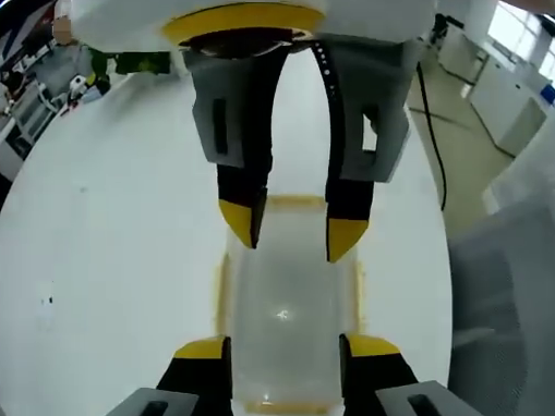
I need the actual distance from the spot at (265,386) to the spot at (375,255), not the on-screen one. Approximately 19.0 centimetres.
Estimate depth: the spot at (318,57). Approximately 7.0 centimetres.
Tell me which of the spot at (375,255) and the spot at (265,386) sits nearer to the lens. The spot at (265,386).
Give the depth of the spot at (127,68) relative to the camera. Approximately 40.9 centimetres.
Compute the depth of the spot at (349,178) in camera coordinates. Approximately 9.7 centimetres.
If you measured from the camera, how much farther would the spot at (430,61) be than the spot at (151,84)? Approximately 191.6 centimetres.
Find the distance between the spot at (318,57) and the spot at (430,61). Approximately 393.5 centimetres.
